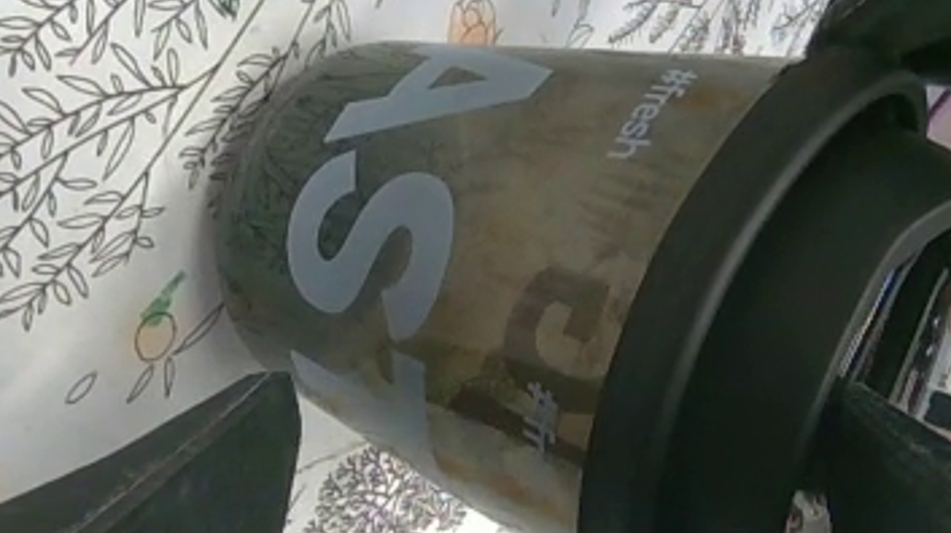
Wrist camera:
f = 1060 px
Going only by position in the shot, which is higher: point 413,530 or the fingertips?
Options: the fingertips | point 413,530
the fingertips
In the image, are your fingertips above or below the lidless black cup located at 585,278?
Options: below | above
below
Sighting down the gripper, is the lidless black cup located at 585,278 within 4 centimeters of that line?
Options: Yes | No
Yes
